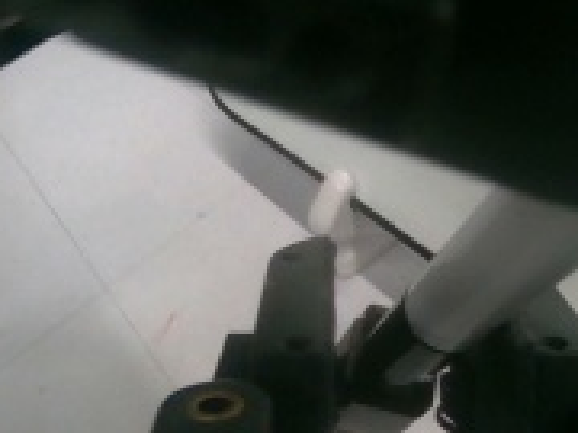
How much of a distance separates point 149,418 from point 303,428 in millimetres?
161

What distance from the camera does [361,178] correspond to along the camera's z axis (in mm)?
227

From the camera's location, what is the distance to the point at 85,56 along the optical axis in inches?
17.76

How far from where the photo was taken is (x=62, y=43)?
47.5cm

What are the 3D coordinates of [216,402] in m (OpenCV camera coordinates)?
(-0.009, 0.023, 0.086)

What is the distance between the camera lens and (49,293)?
0.999 feet

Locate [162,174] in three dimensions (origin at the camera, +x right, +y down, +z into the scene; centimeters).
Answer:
(-5.9, -1.9, 33.5)

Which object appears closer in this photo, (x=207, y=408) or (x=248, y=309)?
(x=207, y=408)

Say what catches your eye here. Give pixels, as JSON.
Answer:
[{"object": "cap", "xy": [393, 354]}]

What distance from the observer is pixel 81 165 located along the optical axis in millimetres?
365

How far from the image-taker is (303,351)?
9.5cm

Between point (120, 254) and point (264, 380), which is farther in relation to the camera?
point (120, 254)

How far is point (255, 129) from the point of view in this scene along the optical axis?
27.7cm

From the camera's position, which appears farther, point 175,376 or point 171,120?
point 171,120

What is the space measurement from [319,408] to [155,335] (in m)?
0.182

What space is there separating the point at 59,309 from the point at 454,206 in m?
0.177

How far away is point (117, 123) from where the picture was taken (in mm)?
382
